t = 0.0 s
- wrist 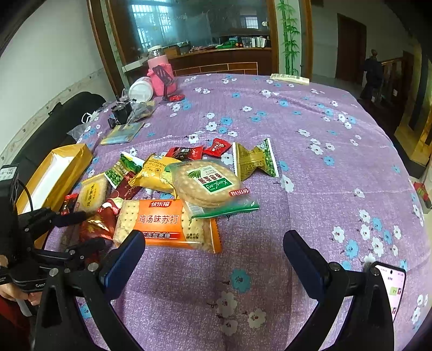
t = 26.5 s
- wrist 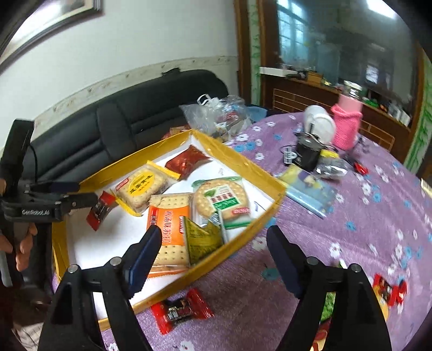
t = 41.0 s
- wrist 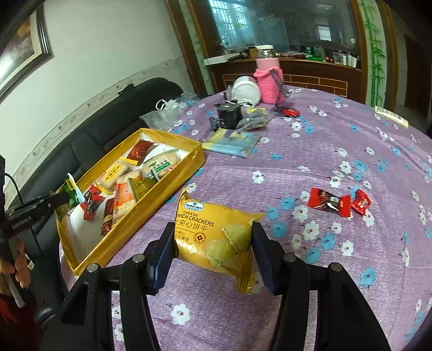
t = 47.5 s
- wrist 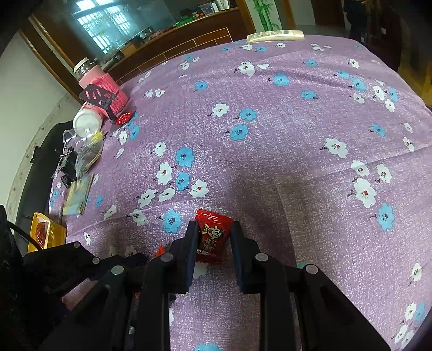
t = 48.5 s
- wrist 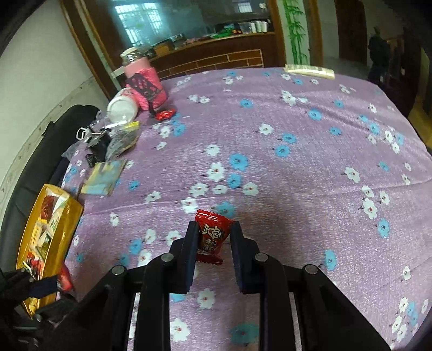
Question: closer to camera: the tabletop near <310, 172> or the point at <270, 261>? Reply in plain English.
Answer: Weighing the tabletop near <310, 172> against the point at <270, 261> for camera distance, the nearer is the point at <270, 261>.

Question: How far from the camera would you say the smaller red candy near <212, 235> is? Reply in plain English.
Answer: The smaller red candy near <212, 235> appears at a camera distance of 12.1 cm.

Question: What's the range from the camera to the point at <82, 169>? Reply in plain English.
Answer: The camera sees the point at <82, 169> at a depth of 32.5 cm.

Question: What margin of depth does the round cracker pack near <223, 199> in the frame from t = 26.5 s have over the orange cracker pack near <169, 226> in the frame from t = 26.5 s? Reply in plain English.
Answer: The round cracker pack near <223, 199> in the frame from t = 26.5 s is farther from the camera than the orange cracker pack near <169, 226> in the frame from t = 26.5 s by 3.0 cm.

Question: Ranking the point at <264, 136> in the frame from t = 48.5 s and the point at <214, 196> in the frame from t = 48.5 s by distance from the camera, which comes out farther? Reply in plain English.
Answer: As for the point at <264, 136> in the frame from t = 48.5 s and the point at <214, 196> in the frame from t = 48.5 s, the farther away is the point at <264, 136> in the frame from t = 48.5 s.

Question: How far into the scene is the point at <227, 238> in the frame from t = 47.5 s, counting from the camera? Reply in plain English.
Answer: Looking through the camera, the point at <227, 238> in the frame from t = 47.5 s is about 12.2 cm away.

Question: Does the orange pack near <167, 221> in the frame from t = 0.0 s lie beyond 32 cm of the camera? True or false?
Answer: False.

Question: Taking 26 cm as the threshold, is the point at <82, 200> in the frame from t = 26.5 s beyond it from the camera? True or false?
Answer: False.

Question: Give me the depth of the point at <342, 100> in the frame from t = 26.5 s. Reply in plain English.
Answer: The point at <342, 100> in the frame from t = 26.5 s has a depth from the camera of 28.3 cm.

